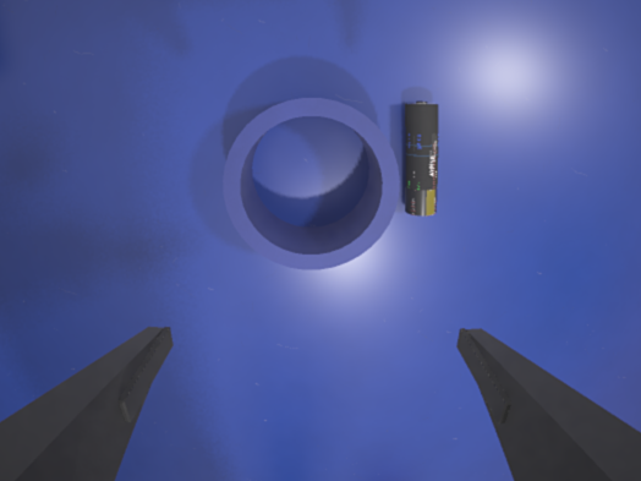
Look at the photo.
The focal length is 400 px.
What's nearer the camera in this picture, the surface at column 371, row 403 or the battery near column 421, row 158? The battery near column 421, row 158.
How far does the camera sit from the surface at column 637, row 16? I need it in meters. 0.212 meters.
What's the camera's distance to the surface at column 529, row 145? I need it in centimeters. 25.0 centimeters.
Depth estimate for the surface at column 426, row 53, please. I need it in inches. 9.0 inches.
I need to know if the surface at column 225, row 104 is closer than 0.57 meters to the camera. Yes.
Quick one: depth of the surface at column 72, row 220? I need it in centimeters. 25.9 centimeters.
